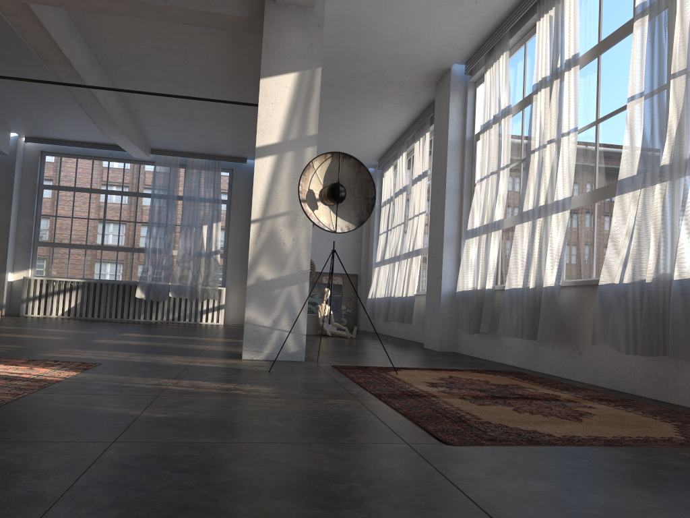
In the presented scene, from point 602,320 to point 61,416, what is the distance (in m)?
3.58

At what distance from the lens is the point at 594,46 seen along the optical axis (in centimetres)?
541

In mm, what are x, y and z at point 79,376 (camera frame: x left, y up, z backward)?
(1882, -673, -3866)

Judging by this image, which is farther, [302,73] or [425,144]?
[425,144]

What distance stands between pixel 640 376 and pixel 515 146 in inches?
136

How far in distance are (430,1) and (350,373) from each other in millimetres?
4324

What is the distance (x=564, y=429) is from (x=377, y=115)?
28.2ft

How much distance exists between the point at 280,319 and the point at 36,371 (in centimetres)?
222

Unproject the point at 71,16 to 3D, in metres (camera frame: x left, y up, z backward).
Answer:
(3.73, 3.18, -7.43)

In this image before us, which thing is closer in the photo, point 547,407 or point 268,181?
point 547,407

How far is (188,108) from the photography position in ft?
35.3

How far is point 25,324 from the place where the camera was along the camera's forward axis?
32.1 feet

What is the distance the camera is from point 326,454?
214 centimetres

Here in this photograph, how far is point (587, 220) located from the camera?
5.36m

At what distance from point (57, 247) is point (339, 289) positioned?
6526 mm

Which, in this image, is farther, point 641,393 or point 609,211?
point 609,211

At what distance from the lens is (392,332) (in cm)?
1224

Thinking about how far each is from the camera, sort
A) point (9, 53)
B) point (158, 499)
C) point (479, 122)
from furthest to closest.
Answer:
point (9, 53), point (479, 122), point (158, 499)

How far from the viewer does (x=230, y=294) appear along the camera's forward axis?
1428cm

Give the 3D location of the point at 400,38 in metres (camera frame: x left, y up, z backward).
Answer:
(-0.38, 2.96, -7.57)

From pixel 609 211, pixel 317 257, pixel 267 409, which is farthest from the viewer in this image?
pixel 317 257

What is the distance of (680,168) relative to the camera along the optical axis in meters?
3.98

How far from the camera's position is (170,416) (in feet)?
8.81
